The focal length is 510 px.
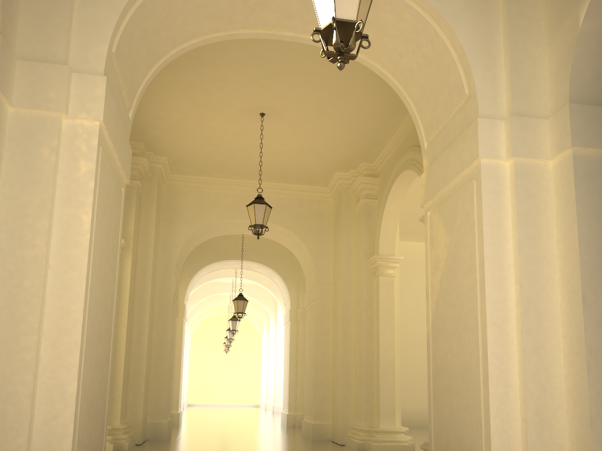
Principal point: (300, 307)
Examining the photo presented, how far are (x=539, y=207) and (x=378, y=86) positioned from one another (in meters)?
5.12

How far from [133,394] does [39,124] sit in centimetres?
797

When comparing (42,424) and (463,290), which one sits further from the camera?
(463,290)

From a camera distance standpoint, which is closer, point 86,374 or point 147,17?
point 86,374

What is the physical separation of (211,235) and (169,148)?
123 inches

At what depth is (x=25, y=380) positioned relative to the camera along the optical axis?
13.2 ft

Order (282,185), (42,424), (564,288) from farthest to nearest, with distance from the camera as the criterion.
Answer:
(282,185) → (564,288) → (42,424)

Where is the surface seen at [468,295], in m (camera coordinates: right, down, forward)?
(1.70, -0.12, 5.23)

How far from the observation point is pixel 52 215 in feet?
14.1

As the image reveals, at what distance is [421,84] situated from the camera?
6.15 metres

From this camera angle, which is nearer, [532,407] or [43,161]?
[43,161]

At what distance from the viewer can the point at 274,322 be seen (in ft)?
88.1

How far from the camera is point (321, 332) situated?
523 inches

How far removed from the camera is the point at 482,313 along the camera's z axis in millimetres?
4924

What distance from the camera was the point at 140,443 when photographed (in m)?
11.3

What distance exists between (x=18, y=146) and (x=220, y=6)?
290 cm

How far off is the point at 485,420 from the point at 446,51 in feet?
12.7

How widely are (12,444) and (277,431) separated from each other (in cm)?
1189

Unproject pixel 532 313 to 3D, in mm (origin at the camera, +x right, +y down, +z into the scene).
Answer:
(2171, 54, 4831)

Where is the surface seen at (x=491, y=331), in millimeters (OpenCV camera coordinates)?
(1795, 226, 4845)

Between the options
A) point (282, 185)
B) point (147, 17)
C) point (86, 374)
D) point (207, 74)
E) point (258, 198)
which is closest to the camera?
point (86, 374)

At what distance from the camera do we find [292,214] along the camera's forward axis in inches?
537

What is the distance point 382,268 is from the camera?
38.0 feet
